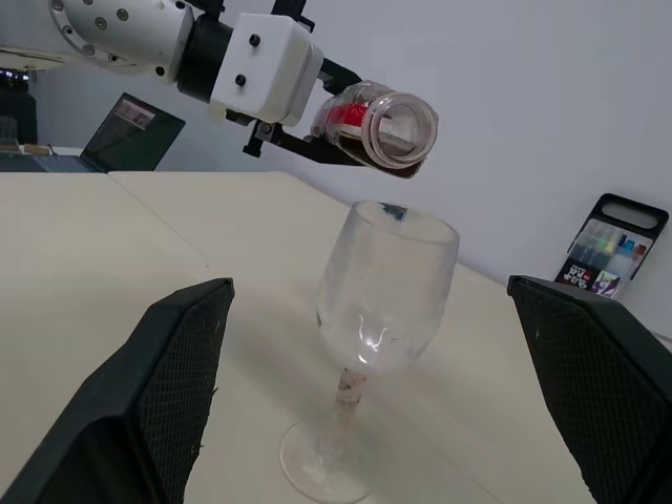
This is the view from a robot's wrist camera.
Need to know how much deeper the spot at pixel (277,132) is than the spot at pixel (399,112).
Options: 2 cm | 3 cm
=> 3 cm
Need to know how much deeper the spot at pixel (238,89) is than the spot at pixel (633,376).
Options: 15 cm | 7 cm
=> 15 cm
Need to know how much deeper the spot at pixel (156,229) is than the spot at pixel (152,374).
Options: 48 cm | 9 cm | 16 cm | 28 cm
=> 48 cm
